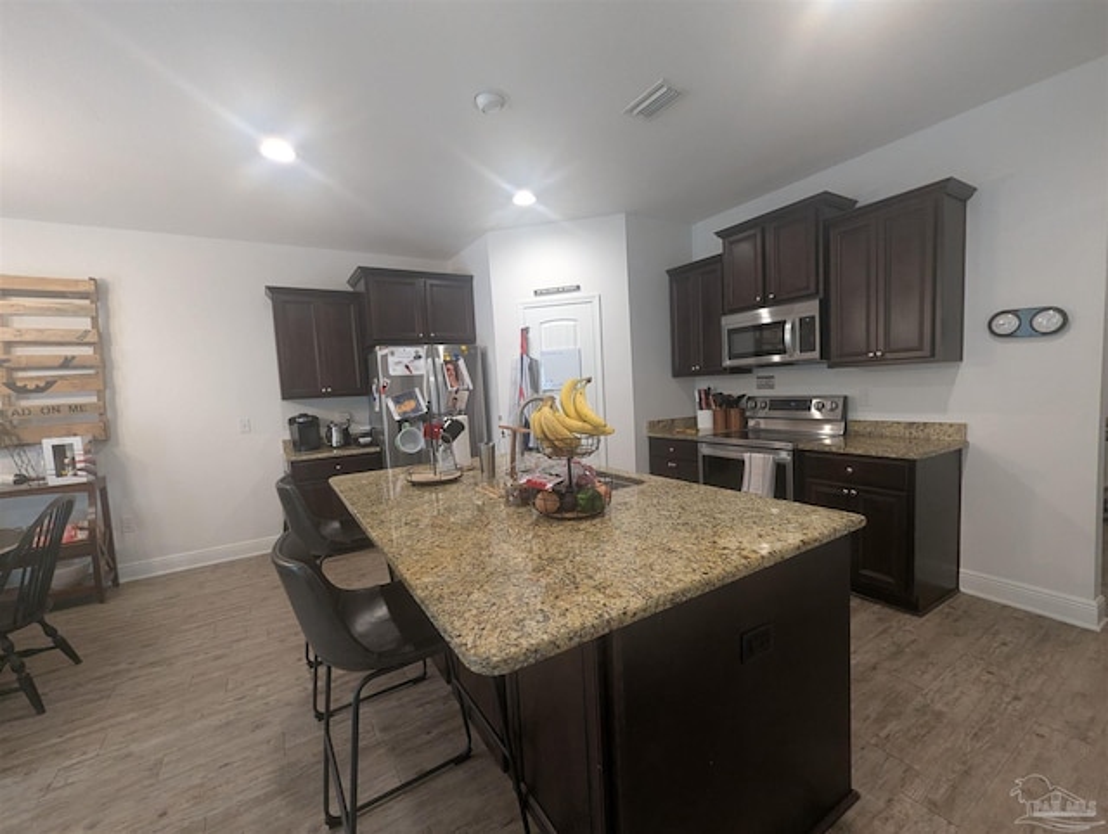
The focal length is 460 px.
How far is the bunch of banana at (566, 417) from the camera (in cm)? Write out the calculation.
Endpoints: (530, 416), (614, 431)
Physical size ≈ 25.9 cm
Size in pixels = √((614 − 530)² + (431 − 416)²) = 85 px
Depth = focal length × physical size ÷ size in pixels = 460 × 25.9 ÷ 85 = 140.2 cm
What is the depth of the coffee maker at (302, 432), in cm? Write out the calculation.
Endpoints: (305, 412), (305, 451)
Physical size ≈ 33.6 cm
Size in pixels = 451 − 412 = 39 px
Depth = focal length × physical size ÷ size in pixels = 460 × 33.6 ÷ 39 = 396.3 cm
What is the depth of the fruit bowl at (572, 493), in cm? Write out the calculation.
Endpoints: (524, 485), (610, 486)
Physical size ≈ 26.6 cm
Size in pixels = √((610 − 524)² + (486 − 485)²) = 86 px
Depth = focal length × physical size ÷ size in pixels = 460 × 26.6 ÷ 86 = 142.3 cm
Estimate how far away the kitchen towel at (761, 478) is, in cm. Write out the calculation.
Endpoints: (759, 452), (759, 495)
Physical size ≈ 27.4 cm
Size in pixels = 495 − 452 = 43 px
Depth = focal length × physical size ÷ size in pixels = 460 × 27.4 ÷ 43 = 293.1 cm
